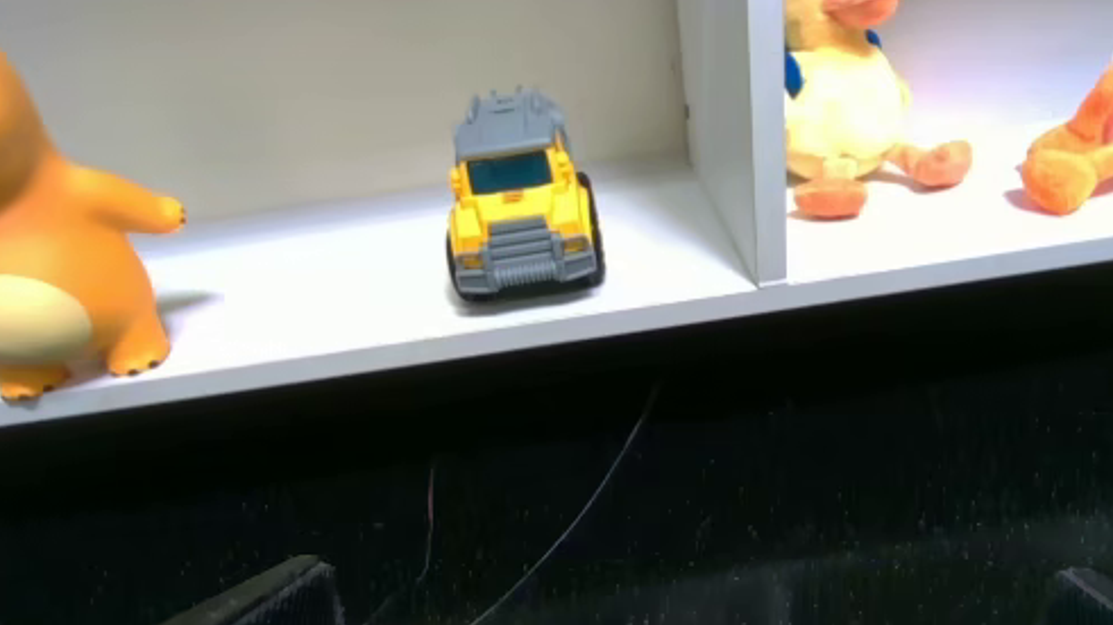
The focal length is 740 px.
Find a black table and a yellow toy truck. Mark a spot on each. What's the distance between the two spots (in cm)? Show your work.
Black table: at (844, 544), depth ≈ 30.6 cm
Yellow toy truck: at (522, 195), depth ≈ 29.0 cm
Gap in the image plane ≈ 19.3 cm
Depth gap = 30.6 - 29.0 = 1.6 cm
Straight-line distance = √(gap in the image plane² + depth gap²) = √(19.3² + 1.6²) = 19.4 cm
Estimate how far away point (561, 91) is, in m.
0.429
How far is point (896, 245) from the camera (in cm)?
31.8
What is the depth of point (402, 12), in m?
0.400
